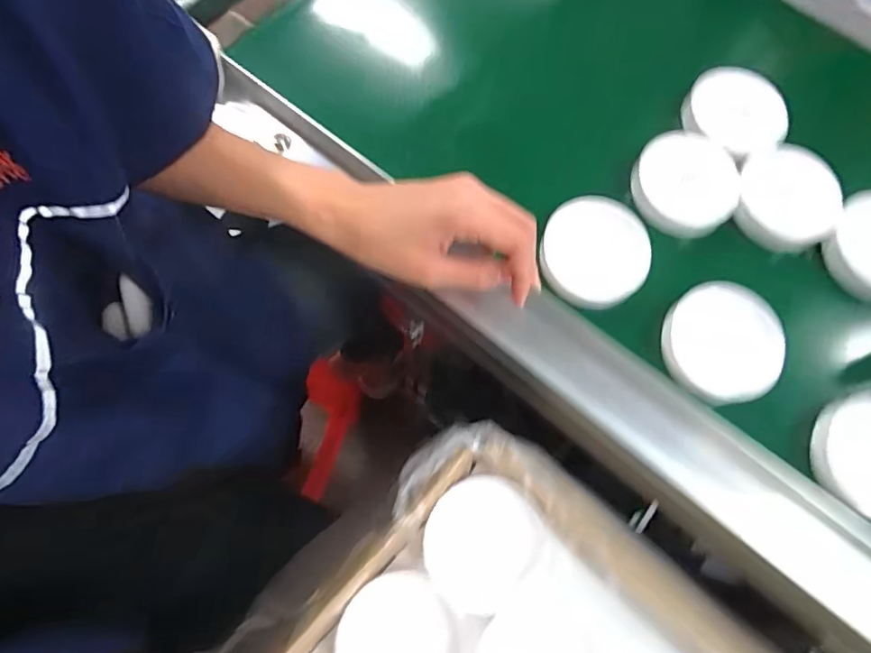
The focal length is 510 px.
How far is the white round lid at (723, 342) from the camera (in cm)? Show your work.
Opposite edges: (661, 344), (786, 344)
Actual size ≈ 8.9 cm
Apparent size = 786 - 661 = 125 px
Distance = focal length · actual size / apparent size = 510 · 8.9 / 125 = 36.3 cm
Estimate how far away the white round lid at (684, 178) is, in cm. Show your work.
Opposite edges: (630, 184), (739, 184)
Actual size ≈ 8.7 cm
Apparent size = 739 - 630 = 109 px
Distance = focal length · actual size / apparent size = 510 · 8.7 / 109 = 40.7 cm
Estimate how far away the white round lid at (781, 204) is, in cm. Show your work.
Opposite edges: (735, 210), (842, 210)
Actual size ≈ 8.4 cm
Apparent size = 842 - 735 = 107 px
Distance = focal length · actual size / apparent size = 510 · 8.4 / 107 = 40.0 cm
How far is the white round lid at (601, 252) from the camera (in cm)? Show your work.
Opposite edges: (595, 195), (595, 309)
Actual size ≈ 8.4 cm
Apparent size = 309 - 195 = 114 px
Distance = focal length · actual size / apparent size = 510 · 8.4 / 114 = 37.6 cm
